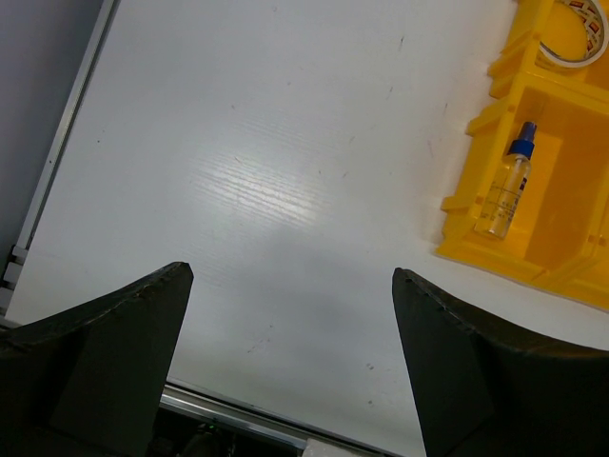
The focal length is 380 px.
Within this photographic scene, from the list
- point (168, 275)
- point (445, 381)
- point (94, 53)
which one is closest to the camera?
point (445, 381)

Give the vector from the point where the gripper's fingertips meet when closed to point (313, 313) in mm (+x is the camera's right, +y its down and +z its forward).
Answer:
(16, 73, 260)

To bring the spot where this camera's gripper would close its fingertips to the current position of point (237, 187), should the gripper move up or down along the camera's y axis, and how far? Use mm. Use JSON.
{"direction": "up", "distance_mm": 65}

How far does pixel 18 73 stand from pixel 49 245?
17.3 centimetres

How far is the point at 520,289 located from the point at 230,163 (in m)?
0.352

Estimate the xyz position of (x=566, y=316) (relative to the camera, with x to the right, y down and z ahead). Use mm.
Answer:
(298, 96, 421)

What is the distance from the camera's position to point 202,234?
1.322 feet

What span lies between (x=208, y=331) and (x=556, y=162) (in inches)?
16.90

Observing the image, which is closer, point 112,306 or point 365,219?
point 112,306

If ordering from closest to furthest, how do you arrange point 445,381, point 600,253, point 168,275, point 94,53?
1. point 445,381
2. point 168,275
3. point 600,253
4. point 94,53

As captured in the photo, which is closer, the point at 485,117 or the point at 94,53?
the point at 485,117

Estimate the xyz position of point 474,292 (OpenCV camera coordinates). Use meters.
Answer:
(0.190, 0.068, 0.416)

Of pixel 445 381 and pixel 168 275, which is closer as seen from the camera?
pixel 445 381

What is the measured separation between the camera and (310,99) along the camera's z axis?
40.6 centimetres

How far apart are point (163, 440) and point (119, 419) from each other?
36.2cm

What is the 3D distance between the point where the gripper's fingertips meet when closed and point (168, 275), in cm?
4.6

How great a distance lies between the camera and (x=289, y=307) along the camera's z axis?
0.408 metres

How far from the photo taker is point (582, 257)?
0.343 metres

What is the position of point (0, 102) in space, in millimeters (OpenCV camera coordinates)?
(-292, -124, 355)

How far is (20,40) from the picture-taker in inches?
13.87

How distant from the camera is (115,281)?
15.75 inches

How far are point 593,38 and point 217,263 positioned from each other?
481mm

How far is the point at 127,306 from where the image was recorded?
99 mm

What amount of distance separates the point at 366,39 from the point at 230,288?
31.0cm

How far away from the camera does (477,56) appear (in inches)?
16.28

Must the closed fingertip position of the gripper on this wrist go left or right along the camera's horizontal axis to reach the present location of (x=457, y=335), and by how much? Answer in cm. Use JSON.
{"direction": "right", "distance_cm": 4.2}

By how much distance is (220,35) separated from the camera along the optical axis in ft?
1.315
